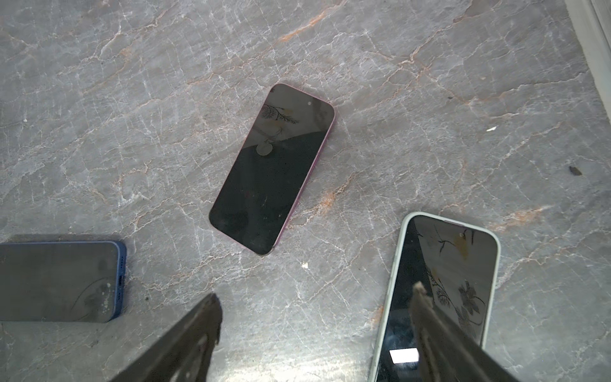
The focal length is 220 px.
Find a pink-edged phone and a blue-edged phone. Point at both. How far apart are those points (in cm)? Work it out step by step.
Pink-edged phone: at (272, 169), depth ≈ 20.2 cm
Blue-edged phone: at (59, 280), depth ≈ 21.1 cm
Gap in the image plane ≈ 23.4 cm
Depth gap = 21.1 - 20.2 = 0.9 cm
Distance = sqrt(gap in the image plane^2 + depth gap^2) = sqrt(23.4^2 + 0.9^2) = 23.4 cm
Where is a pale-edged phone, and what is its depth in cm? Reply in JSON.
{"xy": [462, 258], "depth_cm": 17.4}
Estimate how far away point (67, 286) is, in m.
0.210
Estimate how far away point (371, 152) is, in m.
0.203
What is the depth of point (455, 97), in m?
0.201
